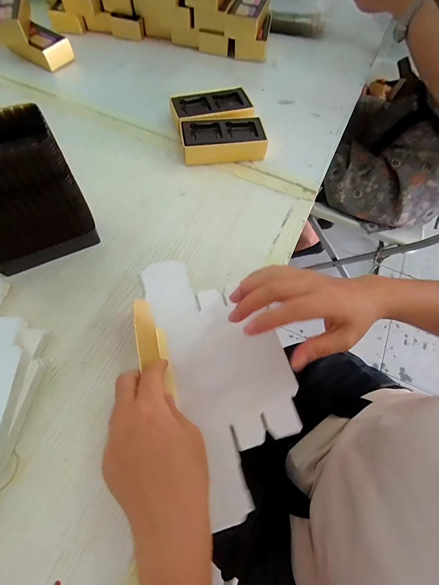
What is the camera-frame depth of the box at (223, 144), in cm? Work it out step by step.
Edges: (182, 143), (266, 137)
Actual size parallel to the image plane: about 12.0 cm
Apparent size = sqrt((266 - 182)^2 + (143 - 137)^2) = 84 px
Focal length: about 280 px
Distance = focal length * actual size / apparent size = 280 * 12.0 / 84 = 40.0 cm
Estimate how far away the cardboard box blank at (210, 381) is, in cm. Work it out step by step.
Edges: (162, 261), (242, 523)
Actual size parallel to the image plane: about 26.6 cm
Apparent size = sqrt((242 - 162)^2 + (523 - 261)^2) = 274 px
Distance = focal length * actual size / apparent size = 280 * 26.6 / 274 = 27.2 cm
